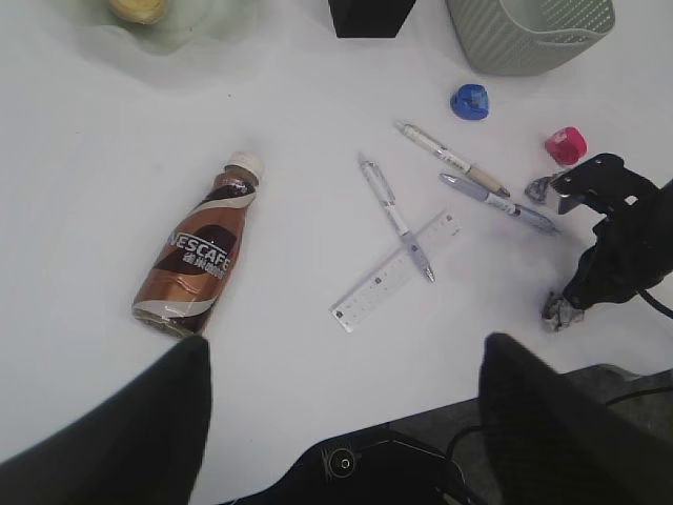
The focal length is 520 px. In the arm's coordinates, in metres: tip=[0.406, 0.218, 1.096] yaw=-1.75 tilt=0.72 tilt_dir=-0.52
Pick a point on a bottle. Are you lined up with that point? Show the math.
Bottle: pixel (176, 299)
Where the gripper would land if lowered vertically: (224, 389)
Gap right in the image ≈ -0.045 m
Gap up in the image ≈ 0.063 m
Image right, in the arm's axes = (cos(yaw), sin(yaw)) = (cos(-1.75), sin(-1.75)) = (-0.178, -0.984)
Image up, in the arm's axes = (-sin(yaw), cos(yaw)) = (0.984, -0.178)
Move = gap right · image right + gap up · image up = -0.045 · (-0.178, -0.984) + 0.063 · (0.984, -0.178) = (0.070, 0.033) m
Goal = tip + move = (0.406, 0.218) + (0.070, 0.033) = (0.476, 0.251) m
Distance to move = √(0.070² + 0.033²) = 0.077 m
Lined up (within 0.02 m)? 0.077 ≥ 0.02, so no
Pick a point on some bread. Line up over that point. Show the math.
Bread: pixel (141, 16)
Where the gripper would land if lowered vertically: (224, 389)
Gap right in the image ≈ -0.099 m
Gap up in the image ≈ 0.317 m
Image right, in the arm's axes = (cos(yaw), sin(yaw)) = (cos(-1.75), sin(-1.75)) = (-0.178, -0.984)
Image up, in the arm's axes = (-sin(yaw), cos(yaw)) = (0.984, -0.178)
Move = gap right · image right + gap up · image up = -0.099 · (-0.178, -0.984) + 0.317 · (0.984, -0.178) = (0.330, 0.041) m
Goal = tip + move = (0.406, 0.218) + (0.330, 0.041) = (0.736, 0.259) m
Distance to move = √(0.330² + 0.041²) = 0.333 m
Lined up before the move (within 0.02 m)? 0.333 ≥ 0.02, so no
